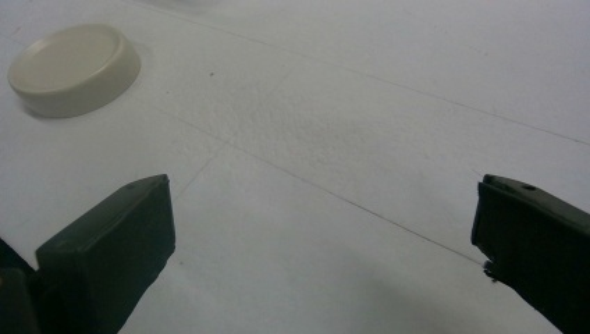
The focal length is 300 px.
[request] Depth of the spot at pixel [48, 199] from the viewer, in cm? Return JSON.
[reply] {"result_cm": 17.3}
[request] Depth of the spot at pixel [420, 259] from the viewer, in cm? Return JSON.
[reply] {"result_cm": 13.9}
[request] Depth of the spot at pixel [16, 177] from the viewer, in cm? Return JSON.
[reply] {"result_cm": 18.4}
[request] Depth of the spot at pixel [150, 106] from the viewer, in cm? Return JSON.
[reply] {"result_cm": 20.9}
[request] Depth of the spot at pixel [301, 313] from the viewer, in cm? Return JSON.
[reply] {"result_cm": 13.1}
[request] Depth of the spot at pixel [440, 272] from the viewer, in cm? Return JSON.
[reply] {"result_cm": 13.5}
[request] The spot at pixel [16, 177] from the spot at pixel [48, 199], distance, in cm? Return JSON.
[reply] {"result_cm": 3.2}
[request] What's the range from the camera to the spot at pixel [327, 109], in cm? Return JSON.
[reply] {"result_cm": 19.4}
